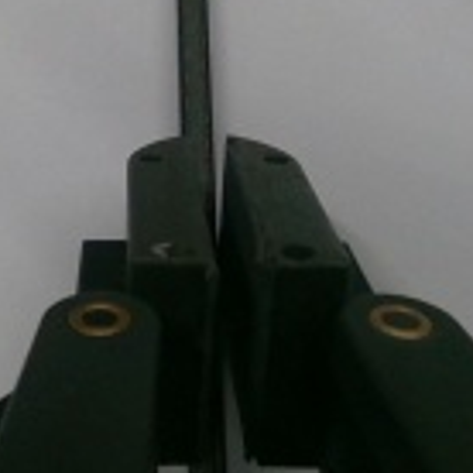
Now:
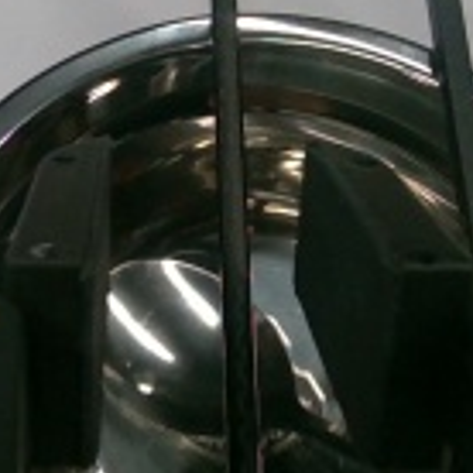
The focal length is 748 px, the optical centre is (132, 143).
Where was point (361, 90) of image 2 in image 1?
out of view
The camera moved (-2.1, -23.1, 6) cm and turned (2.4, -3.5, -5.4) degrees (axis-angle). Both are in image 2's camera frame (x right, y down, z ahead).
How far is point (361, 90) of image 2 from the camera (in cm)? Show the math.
Match in image 1: out of view, so can't triangulate
Depth by eye: about 15.6 cm
